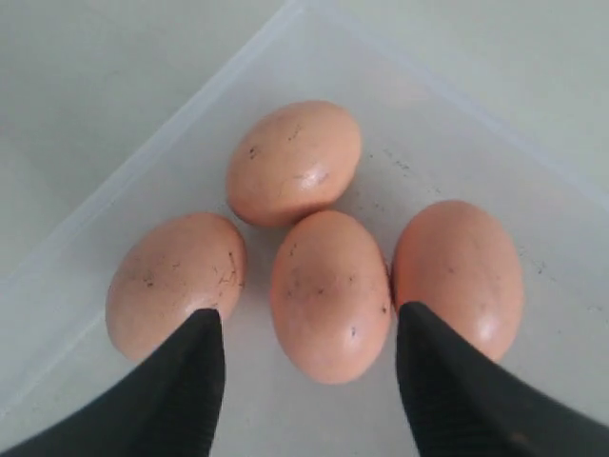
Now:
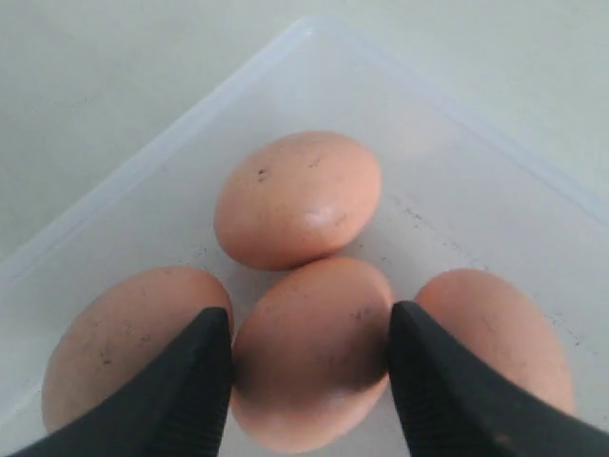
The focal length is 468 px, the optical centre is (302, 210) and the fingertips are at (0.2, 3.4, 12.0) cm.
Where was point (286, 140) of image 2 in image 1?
[274, 117]
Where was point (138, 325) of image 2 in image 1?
[171, 256]
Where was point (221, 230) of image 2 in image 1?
[229, 198]
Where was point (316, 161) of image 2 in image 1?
[295, 134]
